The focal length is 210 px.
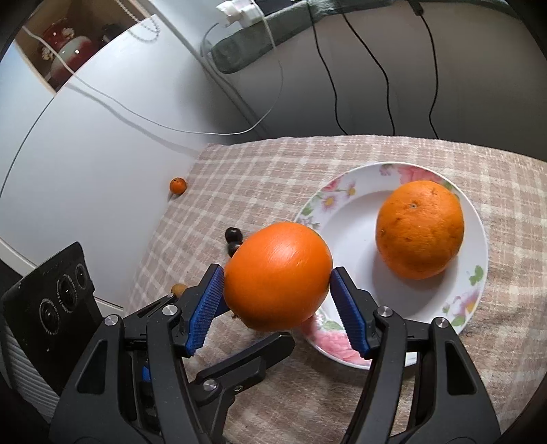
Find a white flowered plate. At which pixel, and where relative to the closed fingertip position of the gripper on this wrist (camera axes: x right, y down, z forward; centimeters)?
(345, 219), offset (6.7, -3.3, 6.7)

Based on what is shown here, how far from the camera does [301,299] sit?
0.10m

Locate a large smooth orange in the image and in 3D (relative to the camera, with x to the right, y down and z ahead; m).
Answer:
(278,276), at (0.001, 0.029, 0.100)

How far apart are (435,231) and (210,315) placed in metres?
0.14

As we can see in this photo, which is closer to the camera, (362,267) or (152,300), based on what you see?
(362,267)

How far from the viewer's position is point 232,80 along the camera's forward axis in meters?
0.45

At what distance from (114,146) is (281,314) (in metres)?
0.45

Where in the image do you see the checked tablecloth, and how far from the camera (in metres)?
[260,164], 0.332 metres

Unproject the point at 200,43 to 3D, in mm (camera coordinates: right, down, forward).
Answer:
(-194, -445, 382)

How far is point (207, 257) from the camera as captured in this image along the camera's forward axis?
28.8 centimetres

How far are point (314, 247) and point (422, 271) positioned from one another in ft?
0.26

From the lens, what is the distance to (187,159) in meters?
0.47

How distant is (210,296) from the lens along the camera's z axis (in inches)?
3.61

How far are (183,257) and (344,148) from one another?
0.29m

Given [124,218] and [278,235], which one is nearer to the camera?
[278,235]

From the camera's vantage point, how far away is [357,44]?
0.23 metres

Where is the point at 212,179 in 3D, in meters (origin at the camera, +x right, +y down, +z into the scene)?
(-0.122, -0.071, 0.395)

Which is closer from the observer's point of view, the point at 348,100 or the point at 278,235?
the point at 278,235

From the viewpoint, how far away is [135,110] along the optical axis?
0.34 metres

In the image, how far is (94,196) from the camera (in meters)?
0.31
